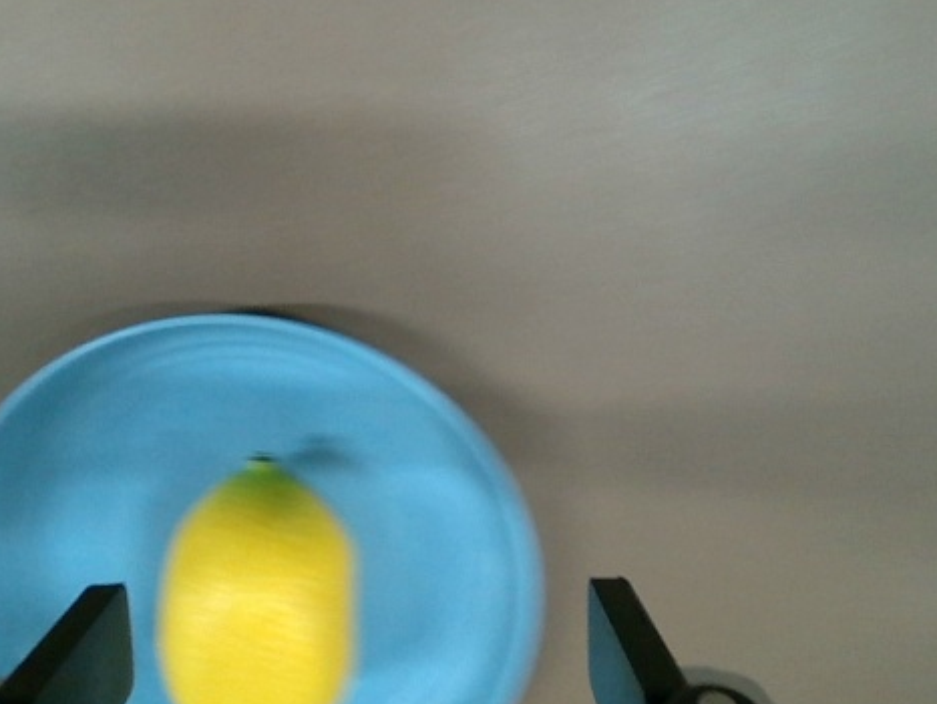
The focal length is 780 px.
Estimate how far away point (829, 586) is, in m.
0.285
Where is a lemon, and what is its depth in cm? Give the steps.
Position in the image: (258, 576)
Endpoints: (159, 603), (352, 603)
Size in pixels = 352 − 159 = 193 px
Actual size ≈ 5.8 cm
Depth = focal length × actual size ÷ size in pixels = 780 × 5.8 ÷ 193 = 23.4 cm
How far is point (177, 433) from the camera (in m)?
0.265
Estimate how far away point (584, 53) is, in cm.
24.4
